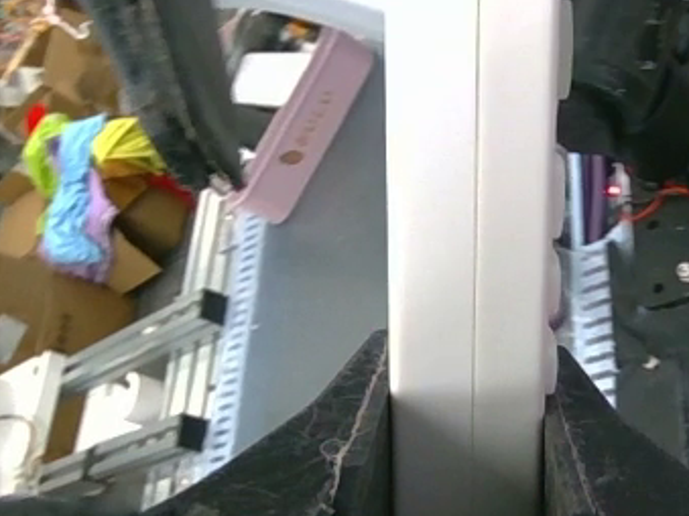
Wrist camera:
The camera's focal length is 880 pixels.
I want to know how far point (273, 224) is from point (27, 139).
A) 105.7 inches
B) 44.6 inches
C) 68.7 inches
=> A) 105.7 inches
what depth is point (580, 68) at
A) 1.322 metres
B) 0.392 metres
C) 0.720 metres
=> B) 0.392 metres
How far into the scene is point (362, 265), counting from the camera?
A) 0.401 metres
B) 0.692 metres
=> B) 0.692 metres
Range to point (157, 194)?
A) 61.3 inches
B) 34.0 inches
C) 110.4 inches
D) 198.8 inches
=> C) 110.4 inches
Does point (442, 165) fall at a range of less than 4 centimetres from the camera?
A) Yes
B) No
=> B) No
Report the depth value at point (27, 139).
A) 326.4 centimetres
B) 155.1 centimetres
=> A) 326.4 centimetres
